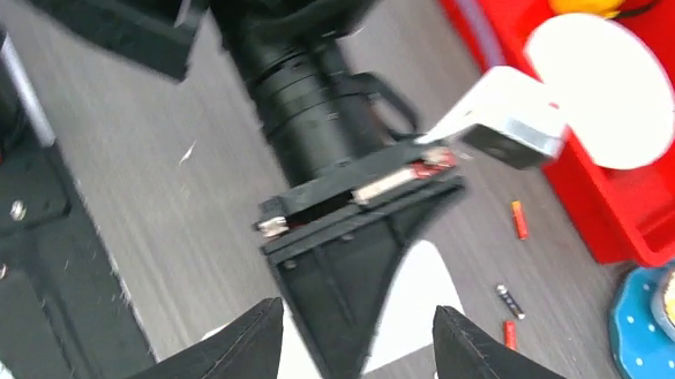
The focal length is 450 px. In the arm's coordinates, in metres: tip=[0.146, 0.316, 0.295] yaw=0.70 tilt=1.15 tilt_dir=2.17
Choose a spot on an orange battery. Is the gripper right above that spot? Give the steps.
Orange battery: pixel (520, 226)
Going straight down, the gripper lands at: (322, 333)
Gap right in the image ≈ 0.247 m
Gap up in the image ≈ 0.145 m
Image right, in the arm's axes = (cos(yaw), sin(yaw)) = (cos(0.70), sin(0.70)) = (0.765, 0.644)
Image up, in the arm's axes = (-sin(yaw), cos(yaw)) = (-0.644, 0.765)
Move = gap right * image right + gap up * image up = 0.247 * (0.765, 0.644) + 0.145 * (-0.644, 0.765) = (0.096, 0.270) m
New position = tip + move = (0.146, 0.316) + (0.096, 0.270) = (0.242, 0.586) m
Distance to move = sqrt(0.096^2 + 0.270^2) = 0.287 m
Lined up (within 0.02 m)? 0.287 >= 0.02, so no
